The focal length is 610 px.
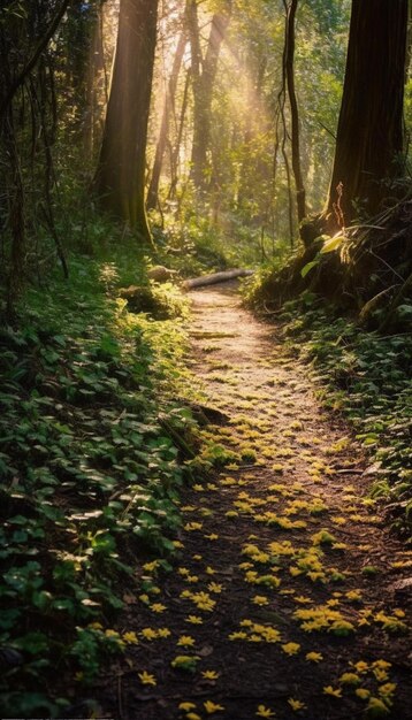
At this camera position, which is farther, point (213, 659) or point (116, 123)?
point (116, 123)

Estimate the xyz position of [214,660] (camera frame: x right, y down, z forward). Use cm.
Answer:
(4, 135, 275)

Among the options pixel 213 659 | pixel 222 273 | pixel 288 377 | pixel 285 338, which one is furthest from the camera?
pixel 222 273

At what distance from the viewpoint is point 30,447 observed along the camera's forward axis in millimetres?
3662

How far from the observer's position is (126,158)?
39.9 ft

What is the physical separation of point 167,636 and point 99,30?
14548 mm

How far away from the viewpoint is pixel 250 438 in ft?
17.5

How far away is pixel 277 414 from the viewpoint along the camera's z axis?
5.89 metres

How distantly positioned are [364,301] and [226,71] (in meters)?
29.6

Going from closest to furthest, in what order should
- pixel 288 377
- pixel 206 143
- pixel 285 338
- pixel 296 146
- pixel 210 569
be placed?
pixel 210 569 → pixel 288 377 → pixel 285 338 → pixel 296 146 → pixel 206 143

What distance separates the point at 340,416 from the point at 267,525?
1.97 m

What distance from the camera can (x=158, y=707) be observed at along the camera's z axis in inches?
96.0

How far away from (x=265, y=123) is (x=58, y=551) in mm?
31124

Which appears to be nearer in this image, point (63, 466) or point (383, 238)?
point (63, 466)

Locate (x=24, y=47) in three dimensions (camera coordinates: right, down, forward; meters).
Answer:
(-1.46, -2.51, 4.92)

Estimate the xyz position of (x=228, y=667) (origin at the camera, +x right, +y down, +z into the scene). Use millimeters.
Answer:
(99, 1363, 2715)

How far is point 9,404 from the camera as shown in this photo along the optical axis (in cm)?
397

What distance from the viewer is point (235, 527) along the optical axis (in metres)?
3.95

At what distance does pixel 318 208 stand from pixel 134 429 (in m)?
28.3

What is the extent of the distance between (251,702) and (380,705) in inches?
20.5

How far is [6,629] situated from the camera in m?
2.47

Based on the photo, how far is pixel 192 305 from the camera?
10820 mm

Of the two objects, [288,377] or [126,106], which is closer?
[288,377]
